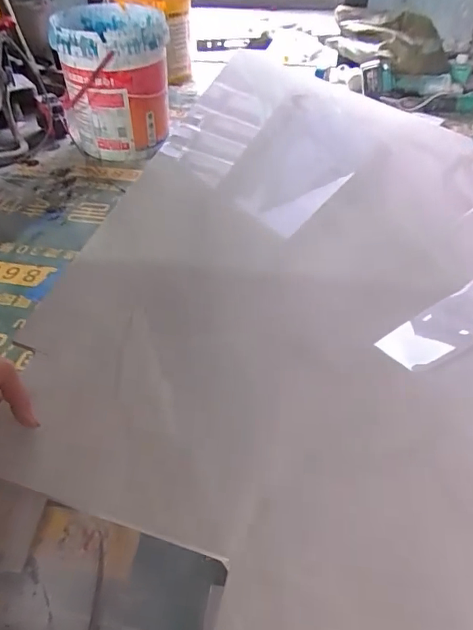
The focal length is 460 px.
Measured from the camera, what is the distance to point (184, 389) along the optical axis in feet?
1.670

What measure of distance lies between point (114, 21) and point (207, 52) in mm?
951

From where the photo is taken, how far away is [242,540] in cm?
43.8

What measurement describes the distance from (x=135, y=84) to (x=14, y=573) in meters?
1.166

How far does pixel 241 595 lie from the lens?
0.414 meters

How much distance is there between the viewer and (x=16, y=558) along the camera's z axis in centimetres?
56.1

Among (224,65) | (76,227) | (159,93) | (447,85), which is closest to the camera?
(76,227)

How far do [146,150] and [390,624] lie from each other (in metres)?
1.287

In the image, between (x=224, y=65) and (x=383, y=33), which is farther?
(x=224, y=65)

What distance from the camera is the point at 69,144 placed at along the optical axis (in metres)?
1.440

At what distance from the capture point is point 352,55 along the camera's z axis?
6.072ft

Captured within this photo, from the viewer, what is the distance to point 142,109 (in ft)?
4.214

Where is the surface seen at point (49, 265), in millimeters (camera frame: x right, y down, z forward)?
(-406, -107, 1005)

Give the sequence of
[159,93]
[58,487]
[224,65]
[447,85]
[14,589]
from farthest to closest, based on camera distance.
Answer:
[224,65]
[447,85]
[159,93]
[14,589]
[58,487]

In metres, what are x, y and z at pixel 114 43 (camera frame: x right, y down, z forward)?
(-0.307, -0.683, 1.176)

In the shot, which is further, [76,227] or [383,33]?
[383,33]

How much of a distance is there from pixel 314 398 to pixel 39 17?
2.182 metres

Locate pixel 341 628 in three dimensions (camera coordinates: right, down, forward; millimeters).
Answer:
(94, 280, 410)

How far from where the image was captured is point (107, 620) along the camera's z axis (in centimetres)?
51.6

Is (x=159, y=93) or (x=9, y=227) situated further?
(x=159, y=93)

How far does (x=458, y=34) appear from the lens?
2.123 m

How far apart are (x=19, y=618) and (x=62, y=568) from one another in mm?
65

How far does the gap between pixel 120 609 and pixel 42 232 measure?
857mm
